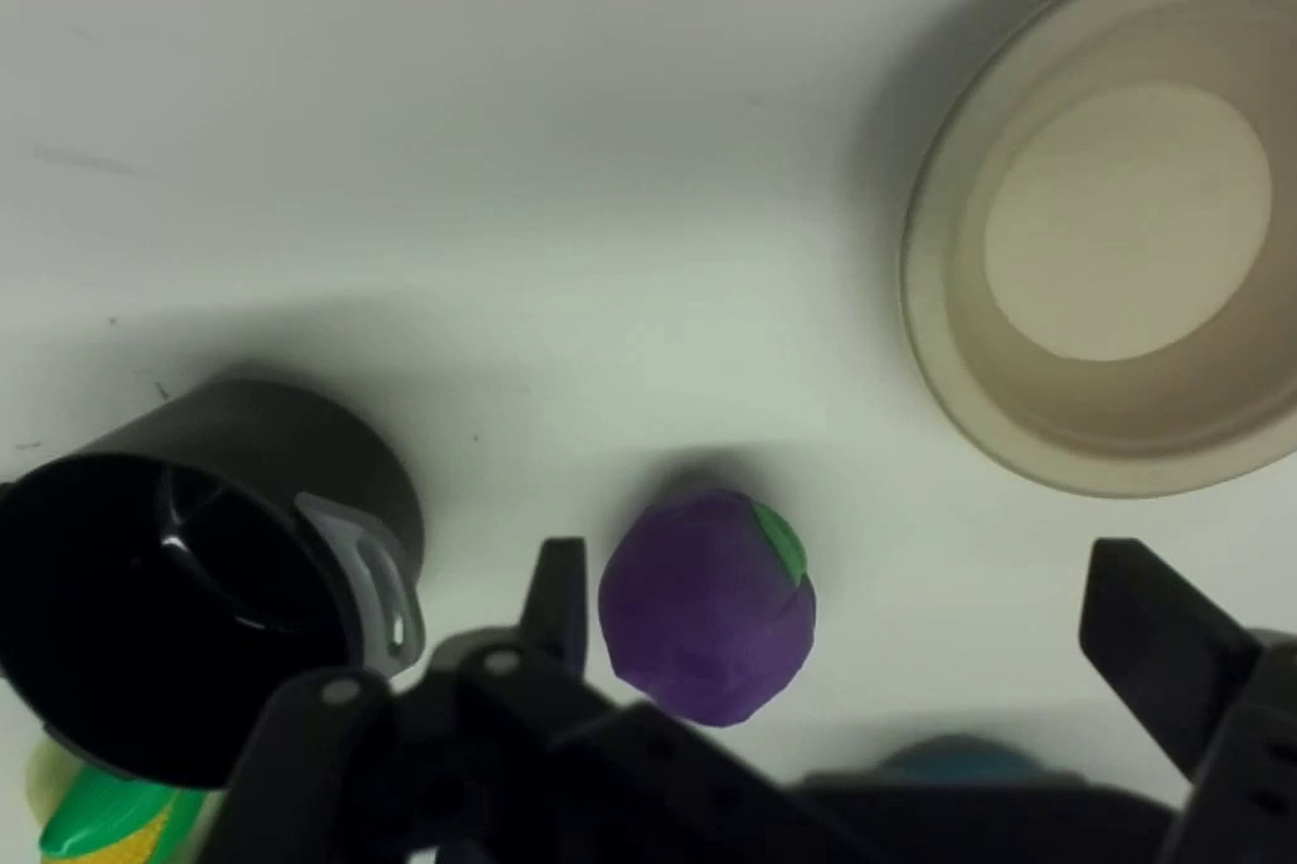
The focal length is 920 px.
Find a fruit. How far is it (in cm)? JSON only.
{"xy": [707, 610], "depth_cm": 27.7}
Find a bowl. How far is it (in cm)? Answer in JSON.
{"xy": [1128, 228], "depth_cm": 30.0}
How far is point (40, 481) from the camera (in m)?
0.253
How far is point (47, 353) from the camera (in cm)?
32.6
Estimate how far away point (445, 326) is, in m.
0.319
